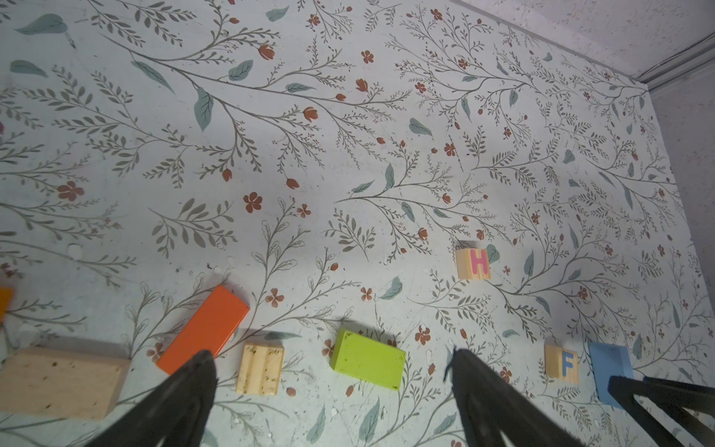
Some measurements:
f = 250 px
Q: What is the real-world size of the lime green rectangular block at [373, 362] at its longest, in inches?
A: 2.5 inches
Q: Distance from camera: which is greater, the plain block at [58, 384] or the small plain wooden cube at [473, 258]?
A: the small plain wooden cube
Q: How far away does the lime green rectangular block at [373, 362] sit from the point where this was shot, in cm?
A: 21.0 centimeters
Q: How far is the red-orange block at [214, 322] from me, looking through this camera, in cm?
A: 18.3 centimeters
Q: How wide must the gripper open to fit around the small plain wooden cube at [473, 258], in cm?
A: 3.3 centimeters
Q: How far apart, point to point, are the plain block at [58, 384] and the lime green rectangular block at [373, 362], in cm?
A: 20.7 centimeters
